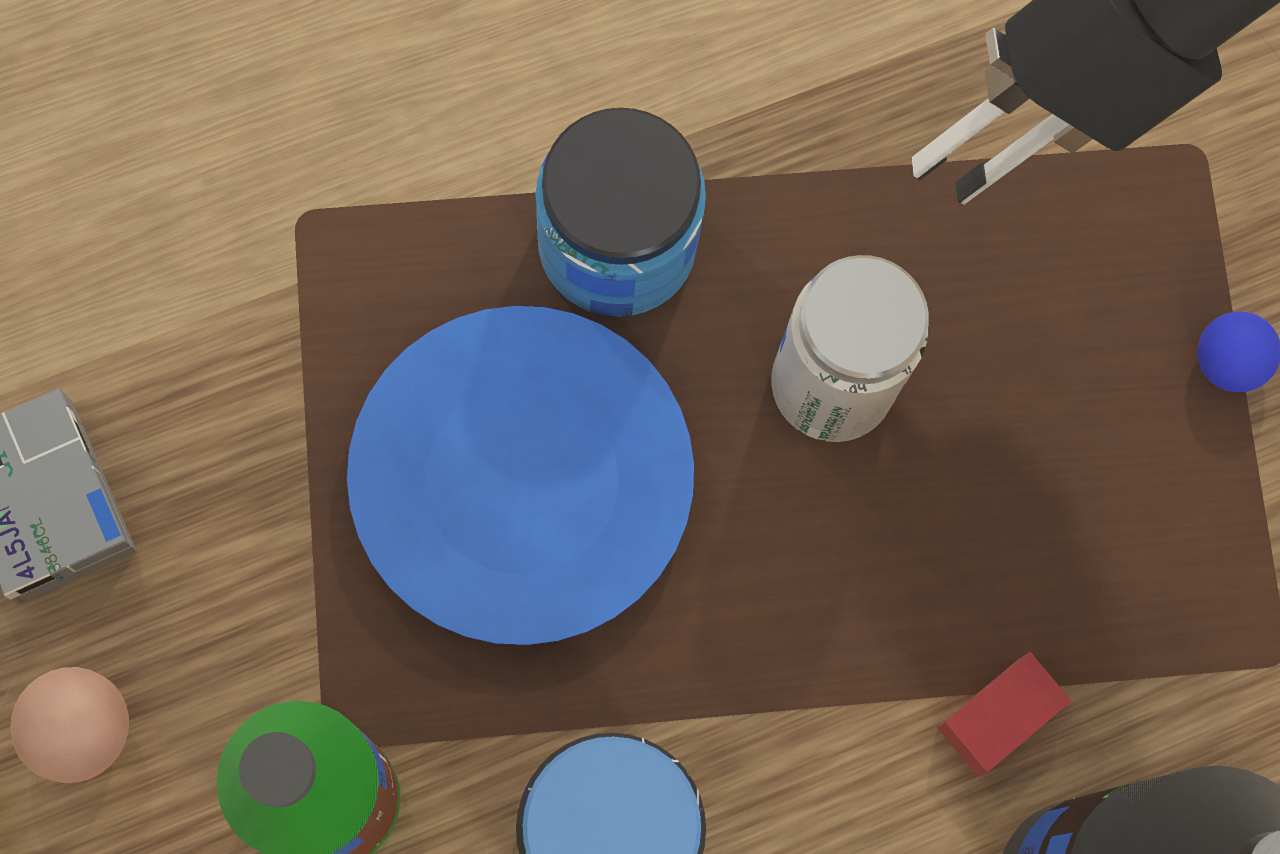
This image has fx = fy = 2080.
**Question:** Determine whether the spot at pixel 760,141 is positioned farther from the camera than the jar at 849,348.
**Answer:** Yes

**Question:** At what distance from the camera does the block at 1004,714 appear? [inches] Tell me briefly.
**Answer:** 41.3 inches from the camera.

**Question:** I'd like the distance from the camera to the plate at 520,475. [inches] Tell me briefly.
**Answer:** Close to 42.9 inches.

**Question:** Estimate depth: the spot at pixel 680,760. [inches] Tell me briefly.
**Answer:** 41.9 inches.

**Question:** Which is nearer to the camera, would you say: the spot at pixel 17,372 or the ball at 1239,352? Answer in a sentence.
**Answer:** The ball at 1239,352 is closer to the camera.

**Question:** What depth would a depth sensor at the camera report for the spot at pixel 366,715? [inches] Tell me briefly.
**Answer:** Close to 41.8 inches.

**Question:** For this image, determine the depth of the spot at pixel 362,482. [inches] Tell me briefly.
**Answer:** Approximately 42.2 inches.

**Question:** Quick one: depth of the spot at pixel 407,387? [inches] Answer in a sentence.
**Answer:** It's 42.8 inches away.

